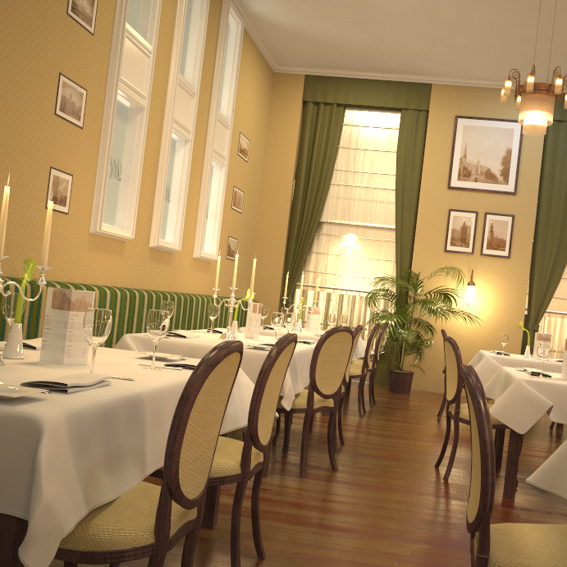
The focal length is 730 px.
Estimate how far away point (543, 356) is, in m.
4.790
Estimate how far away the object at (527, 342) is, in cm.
766.6
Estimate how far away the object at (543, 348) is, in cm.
749.9
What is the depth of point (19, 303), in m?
2.673
